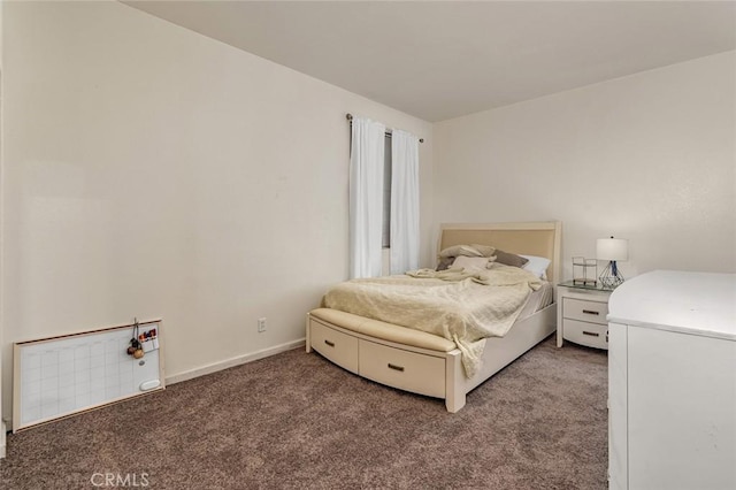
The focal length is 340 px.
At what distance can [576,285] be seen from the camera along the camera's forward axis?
3057mm

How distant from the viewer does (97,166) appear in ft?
6.73

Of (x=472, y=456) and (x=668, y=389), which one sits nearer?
(x=668, y=389)

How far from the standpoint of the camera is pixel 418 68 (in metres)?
2.99

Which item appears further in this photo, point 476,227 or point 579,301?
point 476,227

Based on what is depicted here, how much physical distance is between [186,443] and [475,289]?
2169 millimetres

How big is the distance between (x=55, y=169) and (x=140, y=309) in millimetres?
944

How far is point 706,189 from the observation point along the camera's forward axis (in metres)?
2.81

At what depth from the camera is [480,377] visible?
2.20 m

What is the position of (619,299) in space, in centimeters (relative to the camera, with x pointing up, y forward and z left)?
(-20, 127, -94)

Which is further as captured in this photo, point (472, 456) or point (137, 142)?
point (137, 142)

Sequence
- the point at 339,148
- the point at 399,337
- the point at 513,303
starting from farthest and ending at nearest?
the point at 339,148, the point at 513,303, the point at 399,337

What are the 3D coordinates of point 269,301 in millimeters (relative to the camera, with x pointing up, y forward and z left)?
(-481, 2877, 831)

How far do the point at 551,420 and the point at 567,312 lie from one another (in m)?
1.45

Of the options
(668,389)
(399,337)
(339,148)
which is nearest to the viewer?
(668,389)

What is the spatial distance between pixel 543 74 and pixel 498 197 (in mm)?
1356

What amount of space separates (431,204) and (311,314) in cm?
252

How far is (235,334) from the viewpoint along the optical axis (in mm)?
2664

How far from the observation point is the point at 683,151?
2.90 m

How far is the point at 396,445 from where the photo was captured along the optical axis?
164 centimetres

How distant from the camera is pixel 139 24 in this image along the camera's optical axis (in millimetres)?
2191

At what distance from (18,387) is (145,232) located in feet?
3.31

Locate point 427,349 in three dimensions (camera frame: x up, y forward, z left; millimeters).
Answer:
(-621, 2029, -353)
